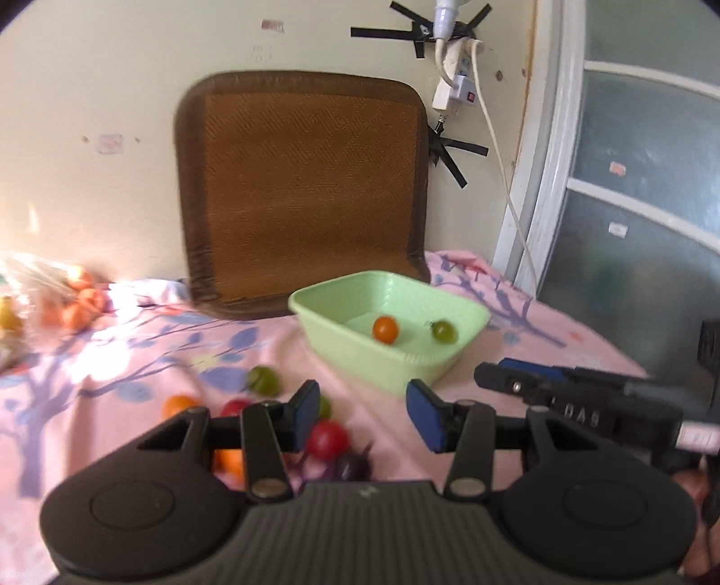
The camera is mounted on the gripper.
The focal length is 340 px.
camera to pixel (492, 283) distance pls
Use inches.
roughly 24.4 inches
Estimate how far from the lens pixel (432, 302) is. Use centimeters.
roughly 40.0 centimeters
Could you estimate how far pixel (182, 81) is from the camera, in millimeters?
roughly 295 millimeters
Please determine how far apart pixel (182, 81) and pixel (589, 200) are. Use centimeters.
roughly 70.0 centimeters
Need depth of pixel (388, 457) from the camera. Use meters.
roughly 0.221 meters
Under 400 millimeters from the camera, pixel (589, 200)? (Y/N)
N
